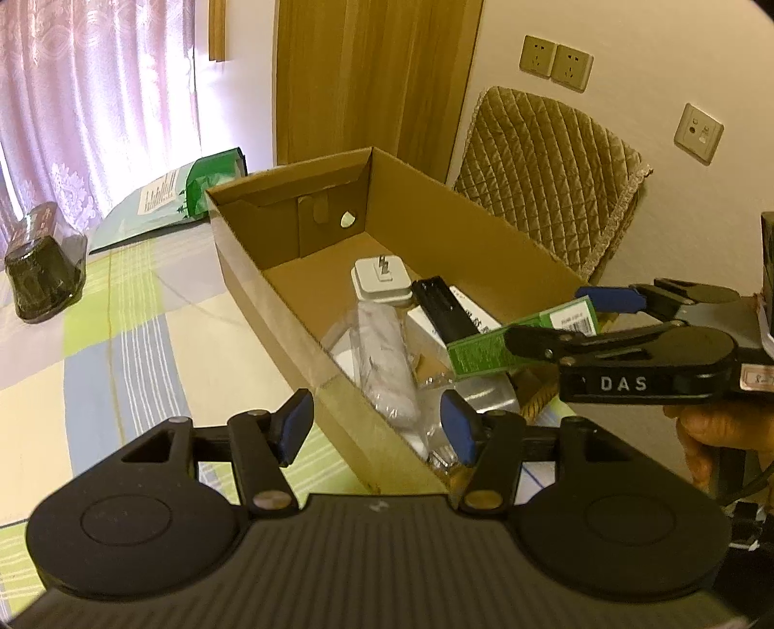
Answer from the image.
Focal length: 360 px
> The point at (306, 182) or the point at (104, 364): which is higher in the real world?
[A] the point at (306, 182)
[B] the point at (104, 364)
A
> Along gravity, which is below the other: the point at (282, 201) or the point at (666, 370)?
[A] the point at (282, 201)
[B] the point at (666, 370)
A
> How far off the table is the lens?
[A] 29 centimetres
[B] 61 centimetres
A
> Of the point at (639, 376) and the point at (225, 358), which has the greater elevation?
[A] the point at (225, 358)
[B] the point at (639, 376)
B
